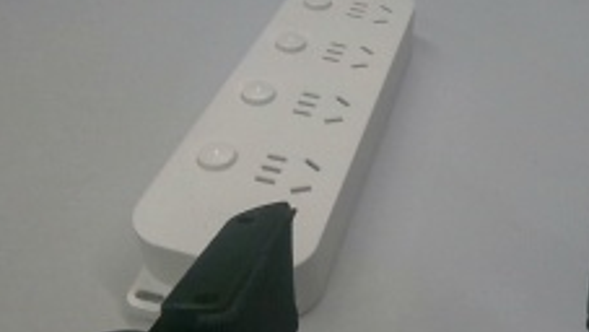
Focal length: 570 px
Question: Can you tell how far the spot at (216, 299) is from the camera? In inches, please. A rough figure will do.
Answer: Approximately 3 in

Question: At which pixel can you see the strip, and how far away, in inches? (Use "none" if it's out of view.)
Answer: (278, 118), 9 in

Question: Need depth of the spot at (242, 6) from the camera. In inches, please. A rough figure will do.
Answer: Approximately 15 in

